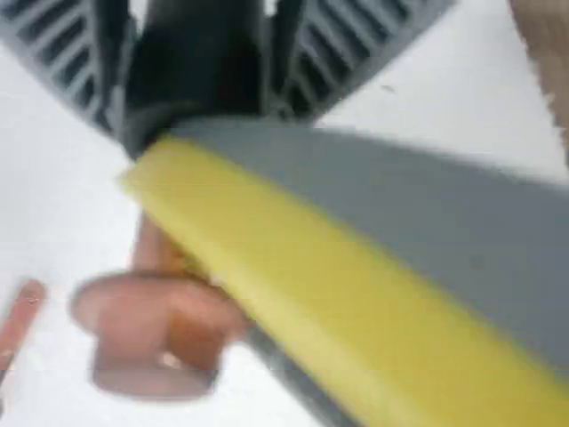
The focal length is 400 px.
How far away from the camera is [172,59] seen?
75 mm

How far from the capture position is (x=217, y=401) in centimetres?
21.5

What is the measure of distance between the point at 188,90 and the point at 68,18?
0.074 feet

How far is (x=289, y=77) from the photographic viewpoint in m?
0.076

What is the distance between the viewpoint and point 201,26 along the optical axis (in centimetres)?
7.8

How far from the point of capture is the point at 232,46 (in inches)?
3.09

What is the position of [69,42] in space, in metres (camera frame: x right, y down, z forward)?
(-0.037, -0.029, 0.072)

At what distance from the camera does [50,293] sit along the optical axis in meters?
0.247

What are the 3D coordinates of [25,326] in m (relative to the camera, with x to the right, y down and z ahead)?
(-0.141, 0.067, 0.225)

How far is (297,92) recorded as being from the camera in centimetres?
8.0

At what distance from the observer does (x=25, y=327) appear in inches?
8.86

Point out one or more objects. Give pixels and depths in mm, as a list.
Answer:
- black sleeve (200,53): 75 mm

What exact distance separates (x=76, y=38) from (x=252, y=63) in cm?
3.2

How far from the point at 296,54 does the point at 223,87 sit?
15mm
